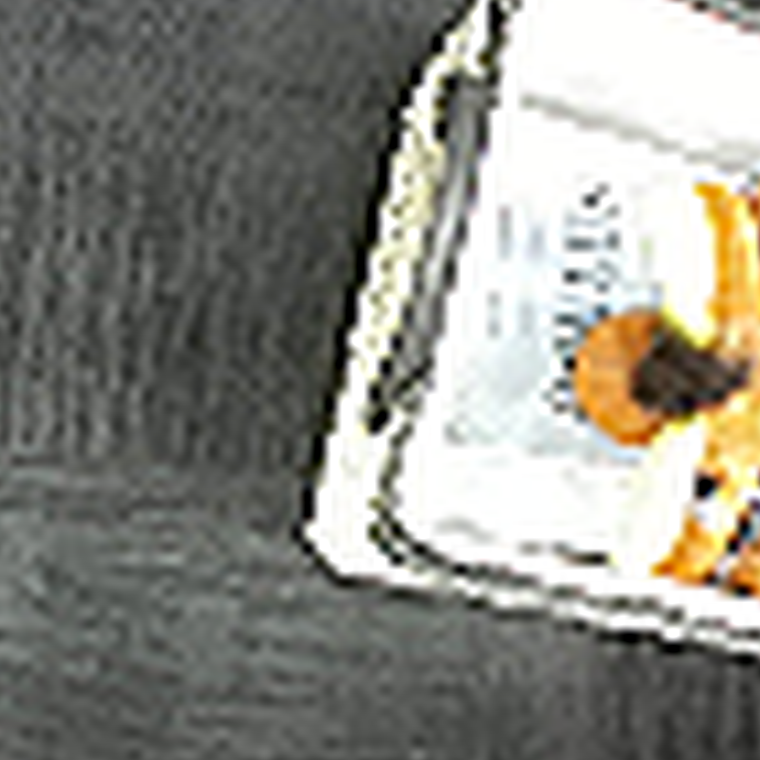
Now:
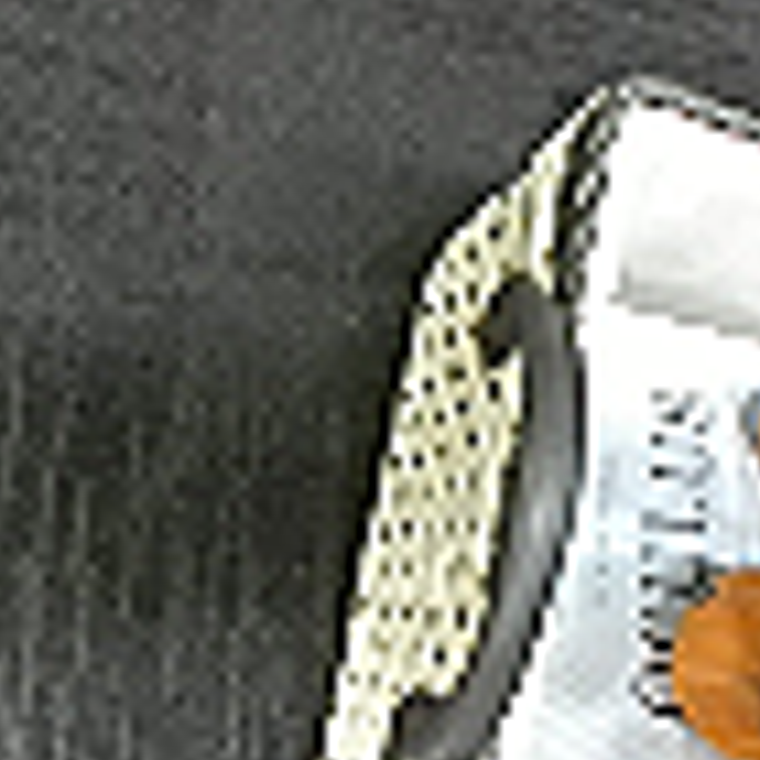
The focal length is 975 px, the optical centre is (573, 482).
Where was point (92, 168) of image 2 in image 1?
[153, 10]
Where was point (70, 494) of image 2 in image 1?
[139, 254]
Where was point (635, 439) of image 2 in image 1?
[555, 216]
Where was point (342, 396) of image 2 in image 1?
[342, 195]
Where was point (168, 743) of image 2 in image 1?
[211, 444]
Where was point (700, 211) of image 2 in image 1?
[603, 39]
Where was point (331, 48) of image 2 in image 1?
out of view
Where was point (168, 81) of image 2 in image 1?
out of view
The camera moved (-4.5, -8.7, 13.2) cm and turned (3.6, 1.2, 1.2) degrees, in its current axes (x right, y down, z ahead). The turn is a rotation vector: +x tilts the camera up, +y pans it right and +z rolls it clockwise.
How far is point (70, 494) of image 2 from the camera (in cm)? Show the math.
Match in image 1: (139, 254)
Lens distortion: small
Corrected for the turn = (139, 254) rotated by (-3.6, -1.2, -1.2) degrees = (116, 325)
Parallax in y = 325 - 494 = -169 px
Pixels from centre = 325 - 482 = -157 px
Depth = (focal length · move down - pixels from centre · move ahead) / parallax = (975 · (-8.7) - (-157) · 13.2) / (-169) = (-8482.5 - (-2072.4)) / (-169) = -6410.1 / (-169) = 37.9 cm
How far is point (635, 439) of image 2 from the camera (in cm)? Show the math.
Match in image 1: (555, 216)
Lens distortion: small
Corrected for the turn = (555, 216) rotated by (-3.6, -1.2, -1.2) degrees = (530, 281)
Parallax in y = 281 - 439 = -158 px
Pixels from centre = 281 - 482 = -201 px
Depth = (focal length · move down - pixels from centre · move ahead) / parallax = (975 · (-8.7) - (-201) · 13.2) / (-158) = (-8482.5 - (-2653.2)) / (-158) = -5829.3 / (-158) = 36.9 cm
